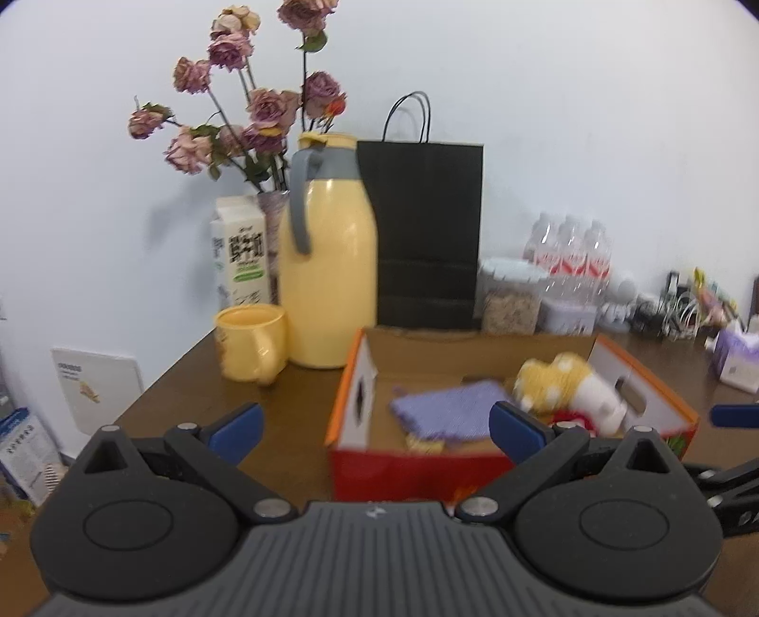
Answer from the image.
- Depth of the yellow thermos from the viewer?
a. 84.3 cm b. 44.7 cm
- b.
- Would a 6 cm slot accommodate the yellow thermos widthwise?
a. No b. Yes
- a.
- Find the distance between the purple cloth pouch and the camera.
a. 36.8 cm b. 17.4 cm
- a.
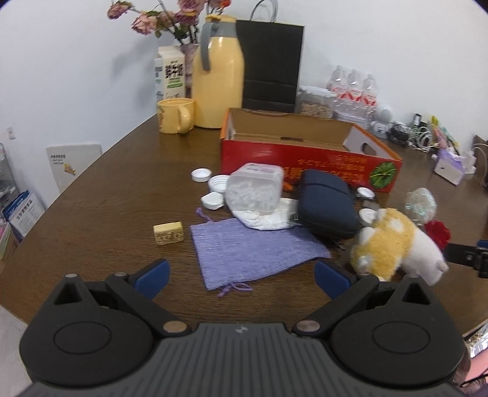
- Depth of the yellow jug from the viewer?
a. 190.6 cm b. 25.5 cm c. 49.9 cm d. 97.5 cm
- c.
- Find the distance between the small yellow block and the camera.
a. 42.3 cm b. 74.6 cm c. 131.4 cm d. 24.0 cm
- d.
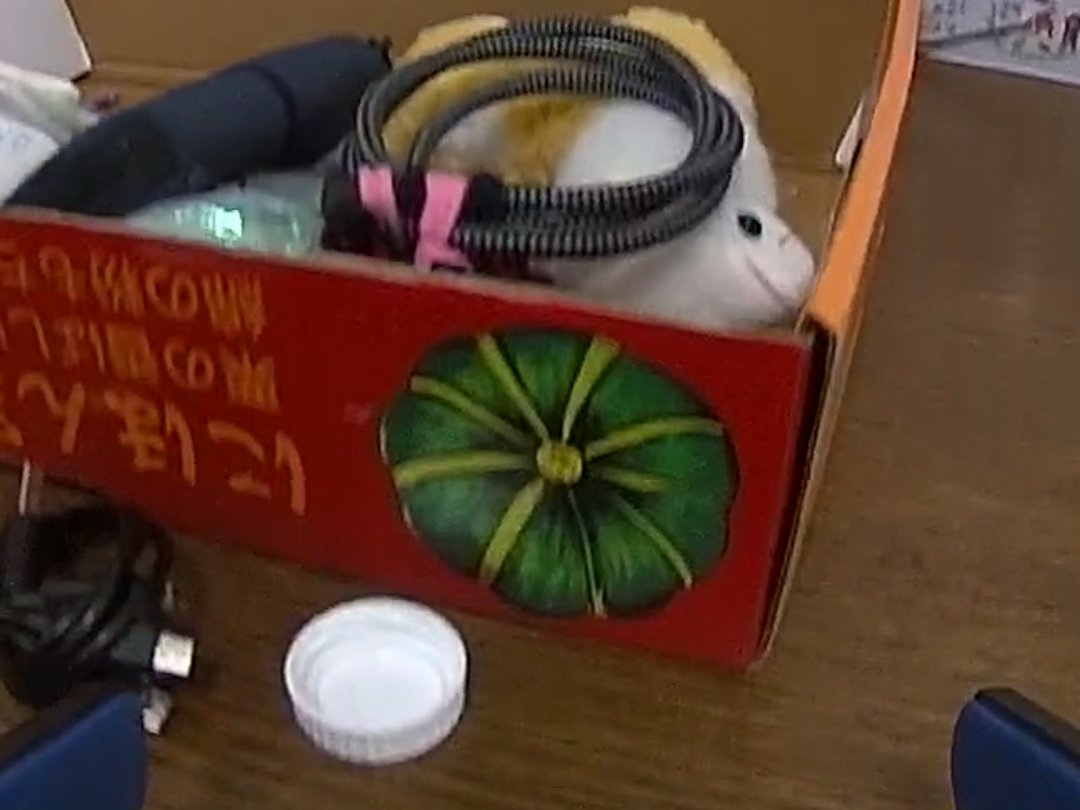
- Depth of the red cardboard box from the viewer?
a. 91.1 cm b. 43.8 cm c. 189.4 cm d. 21.1 cm
- d.
- Find the distance between the small white cap and the camera.
a. 10.6 cm b. 20.0 cm
- b.
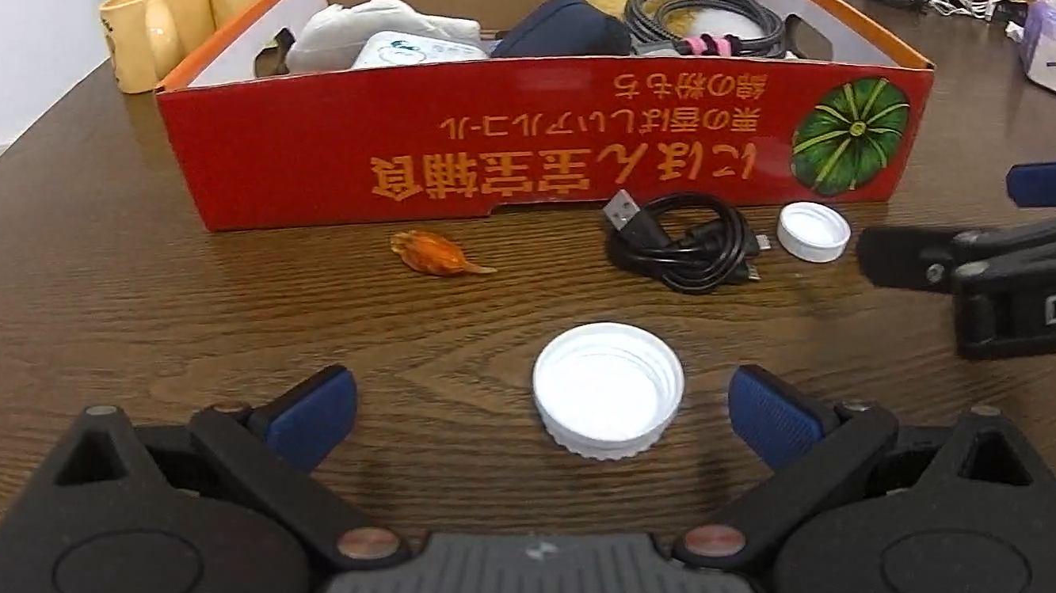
- Depth of the small white cap seen at (813, 233) from the viewer?
a. 34.2 cm b. 52.9 cm c. 22.1 cm d. 14.3 cm
- c.
- Find the distance between the orange dried scrap and the camera.
a. 97.4 cm b. 21.2 cm c. 45.5 cm d. 9.9 cm
- b.
